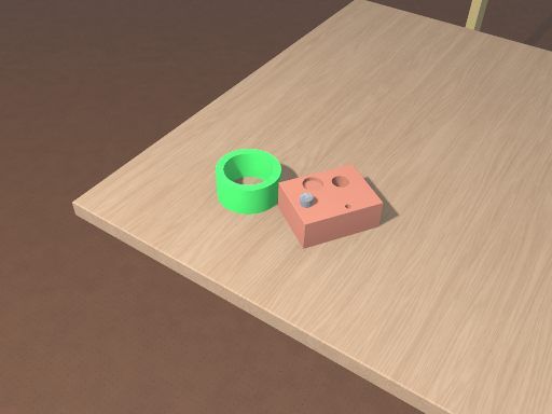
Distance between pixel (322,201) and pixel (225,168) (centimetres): 16.7
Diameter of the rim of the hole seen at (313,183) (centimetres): 3.1
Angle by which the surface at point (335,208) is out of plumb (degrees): 90
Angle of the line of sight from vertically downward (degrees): 47
